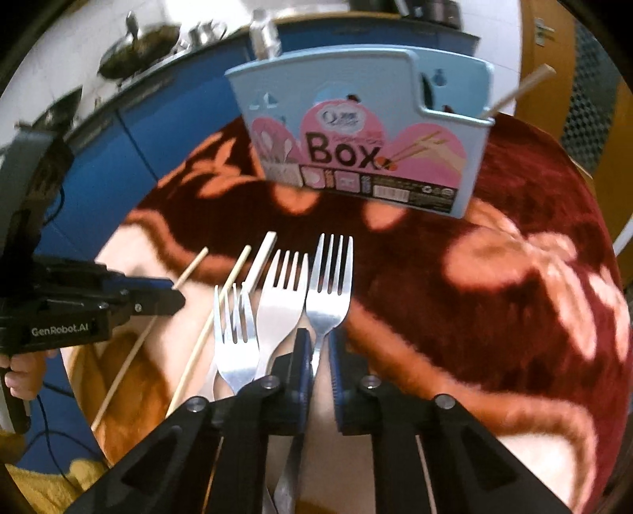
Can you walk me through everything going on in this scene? Forks and light-colored sticks lie on a plush blanket patterned in dark red, orange and cream, with a light-blue plastic box with a pink label standing behind them. Black gripper jaws reach in from the bottom, and another black device marked GenRobotAI is at the left with a hand partly visible. In the background are blue kitchen cabinets with cookware on the counter, and a brown door.
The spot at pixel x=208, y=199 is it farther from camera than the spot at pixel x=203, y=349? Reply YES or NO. YES
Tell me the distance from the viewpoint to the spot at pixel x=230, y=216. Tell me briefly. From the viewpoint of this photo, the spot at pixel x=230, y=216 is 7.4 inches away.
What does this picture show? It shows a black gripper reaching toward forks laid beside thin sticks on a patterned plush blanket, with a light-blue box behind them in a kitchen.
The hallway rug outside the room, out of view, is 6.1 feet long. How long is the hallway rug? The hallway rug is 6.1 feet long.
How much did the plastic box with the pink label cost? Can't tell from the photo.
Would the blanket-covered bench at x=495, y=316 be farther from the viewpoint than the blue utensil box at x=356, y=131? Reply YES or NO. NO
